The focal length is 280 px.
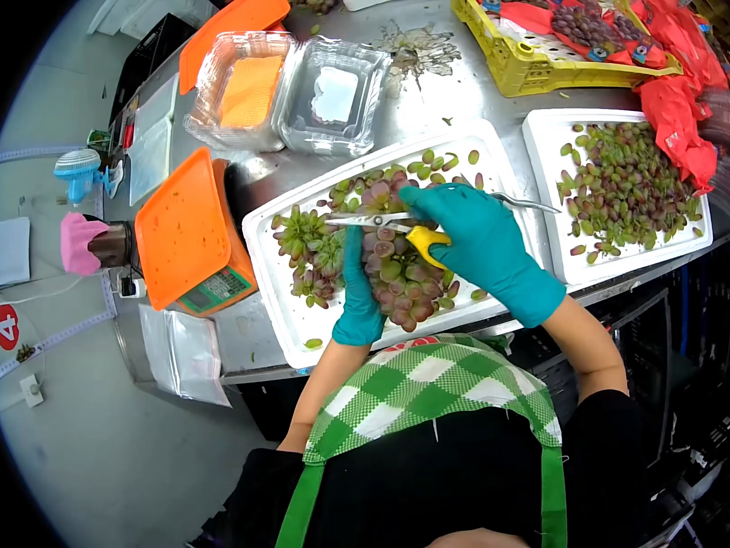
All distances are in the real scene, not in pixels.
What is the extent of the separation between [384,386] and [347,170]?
13.36 inches

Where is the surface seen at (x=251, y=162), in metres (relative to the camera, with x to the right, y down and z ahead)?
(-0.249, -0.238, 0.536)

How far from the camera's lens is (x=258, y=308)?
0.563 m

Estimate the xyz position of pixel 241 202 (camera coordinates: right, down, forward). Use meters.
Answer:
(-0.264, -0.150, 0.541)

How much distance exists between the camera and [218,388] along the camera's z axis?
0.602 m

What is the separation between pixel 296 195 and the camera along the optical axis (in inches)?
18.07

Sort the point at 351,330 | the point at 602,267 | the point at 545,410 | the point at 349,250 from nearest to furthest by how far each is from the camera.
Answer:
the point at 545,410 → the point at 349,250 → the point at 351,330 → the point at 602,267

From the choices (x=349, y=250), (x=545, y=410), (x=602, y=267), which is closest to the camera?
(x=545, y=410)

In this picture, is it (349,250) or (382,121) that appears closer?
(349,250)

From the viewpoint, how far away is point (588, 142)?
340 mm

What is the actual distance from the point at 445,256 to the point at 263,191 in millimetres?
428

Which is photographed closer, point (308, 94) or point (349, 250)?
point (349, 250)

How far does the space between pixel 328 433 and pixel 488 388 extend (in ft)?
0.405

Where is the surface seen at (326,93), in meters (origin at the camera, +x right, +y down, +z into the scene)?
(-0.070, -0.280, 0.371)

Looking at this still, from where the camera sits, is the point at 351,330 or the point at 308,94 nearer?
the point at 351,330

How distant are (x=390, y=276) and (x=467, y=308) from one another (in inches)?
7.65

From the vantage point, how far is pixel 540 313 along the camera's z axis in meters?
0.212

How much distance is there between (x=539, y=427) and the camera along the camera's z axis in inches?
5.93

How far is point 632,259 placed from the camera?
0.346 m

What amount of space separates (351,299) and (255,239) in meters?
0.279

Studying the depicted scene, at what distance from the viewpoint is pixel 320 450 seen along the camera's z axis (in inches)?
7.03

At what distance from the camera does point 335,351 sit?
32.6cm

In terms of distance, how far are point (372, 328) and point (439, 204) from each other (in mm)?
164
